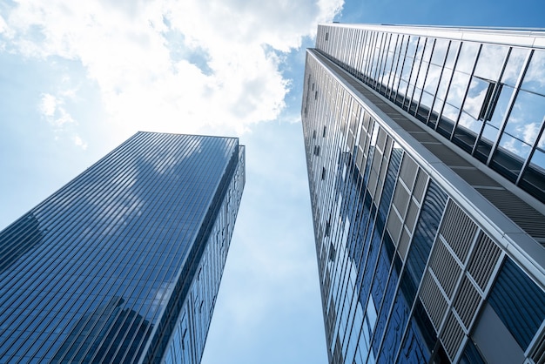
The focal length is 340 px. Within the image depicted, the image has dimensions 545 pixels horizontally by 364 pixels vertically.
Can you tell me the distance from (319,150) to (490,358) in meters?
50.2

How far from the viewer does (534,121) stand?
11797 mm

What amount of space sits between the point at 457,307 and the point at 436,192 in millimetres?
4766

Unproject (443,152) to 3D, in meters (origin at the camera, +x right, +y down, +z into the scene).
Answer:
(8.76, -1.49, 17.41)

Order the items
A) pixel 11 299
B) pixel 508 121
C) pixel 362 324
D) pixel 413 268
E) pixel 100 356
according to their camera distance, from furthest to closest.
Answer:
pixel 11 299 > pixel 100 356 > pixel 362 324 > pixel 413 268 > pixel 508 121

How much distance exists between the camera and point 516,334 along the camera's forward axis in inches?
388

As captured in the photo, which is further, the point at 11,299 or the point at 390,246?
the point at 11,299

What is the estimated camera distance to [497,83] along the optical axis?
46.6 feet

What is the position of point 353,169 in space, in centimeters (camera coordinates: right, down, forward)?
(762, -120, 3219)

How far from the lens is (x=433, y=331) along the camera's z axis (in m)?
14.4

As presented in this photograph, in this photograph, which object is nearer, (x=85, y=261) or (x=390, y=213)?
(x=390, y=213)

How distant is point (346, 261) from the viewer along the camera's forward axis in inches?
1318

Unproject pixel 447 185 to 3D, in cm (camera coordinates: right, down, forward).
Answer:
(706, 12, 1375)

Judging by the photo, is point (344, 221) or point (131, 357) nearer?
point (344, 221)

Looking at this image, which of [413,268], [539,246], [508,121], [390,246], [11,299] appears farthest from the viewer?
[11,299]

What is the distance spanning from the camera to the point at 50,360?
55938 mm

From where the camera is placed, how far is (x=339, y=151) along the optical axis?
1592 inches

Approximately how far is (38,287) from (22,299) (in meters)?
3.39

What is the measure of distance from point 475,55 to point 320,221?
39402 millimetres

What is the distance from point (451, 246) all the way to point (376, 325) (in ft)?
39.0

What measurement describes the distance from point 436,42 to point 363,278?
57.4ft

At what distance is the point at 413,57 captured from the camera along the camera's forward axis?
25016mm

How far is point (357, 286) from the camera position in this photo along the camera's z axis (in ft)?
93.7
